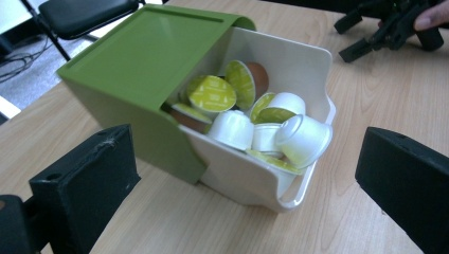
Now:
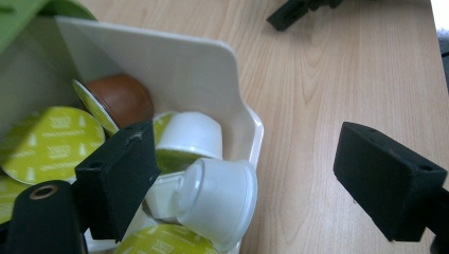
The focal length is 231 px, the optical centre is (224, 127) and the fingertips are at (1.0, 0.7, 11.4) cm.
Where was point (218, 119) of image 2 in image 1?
[305, 100]
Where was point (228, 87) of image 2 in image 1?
[318, 79]
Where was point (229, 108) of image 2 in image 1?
[313, 96]
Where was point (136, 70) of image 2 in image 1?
[264, 62]
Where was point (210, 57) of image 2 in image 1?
[313, 59]
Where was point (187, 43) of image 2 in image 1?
[304, 49]
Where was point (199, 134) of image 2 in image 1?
[295, 105]
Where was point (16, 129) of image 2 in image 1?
[194, 81]
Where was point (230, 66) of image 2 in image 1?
[325, 64]
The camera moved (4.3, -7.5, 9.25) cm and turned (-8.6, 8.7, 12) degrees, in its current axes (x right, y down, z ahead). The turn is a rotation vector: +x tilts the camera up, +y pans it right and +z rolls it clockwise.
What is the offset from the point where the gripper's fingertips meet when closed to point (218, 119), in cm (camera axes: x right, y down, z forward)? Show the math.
Match in image 1: (305, 100)
Lens distortion: small
Corrected for the turn = (305, 100) rotated by (8.6, -8.7, -12) degrees = (259, 53)
Disparity in y = 53 − 119 = -66 px
Pixels from centre = 53 − 127 = -74 px
Depth = (focal length × move down − pixels from centre × move ahead) ÷ disparity = (231 × (-7.5) − (-74) × 9.25) ÷ (-66) = (-1732.5 − (-684.5)) ÷ (-66) = -1048 ÷ (-66) = 15.9 cm
Right of the camera = (x − centre x) × depth ÷ focal length = (218 − 224) × 15.9 ÷ 231 = -0.4 cm
Down from the camera = (y − centre y) × depth ÷ focal length = (119 − 127) × 15.9 ÷ 231 = -0.6 cm
Offset = (right, down, depth) − fingertips = (-0.4, -0.6, 15.9) − (1.0, 0.7, 11.4) = (-1.4, -1.3, 4.5) cm
Between the fingers? no
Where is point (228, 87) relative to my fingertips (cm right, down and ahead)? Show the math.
Match in image 1: (318, 79)
Lens distortion: small
Corrected for the turn = (318, 79) rotated by (8.6, -8.7, -12) degrees = (267, 29)
Disparity in y = 29 − 87 = -58 px
Pixels from centre = 29 − 127 = -98 px
Depth = (focal length × move down − pixels from centre × move ahead) ÷ disparity = (231 × (-7.5) − (-98) × 9.25) ÷ (-58) = (-1732.5 − (-906.5)) ÷ (-58) = -826 ÷ (-58) = 14.2 cm
Right of the camera = (x − centre x) × depth ÷ focal length = (228 − 224) × 14.2 ÷ 231 = 0.2 cm
Down from the camera = (y − centre y) × depth ÷ focal length = (87 − 127) × 14.2 ÷ 231 = -2.5 cm
Offset = (right, down, depth) − fingertips = (0.2, -2.5, 14.2) − (1.0, 0.7, 11.4) = (-0.8, -3.2, 2.8) cm
Between the fingers? no
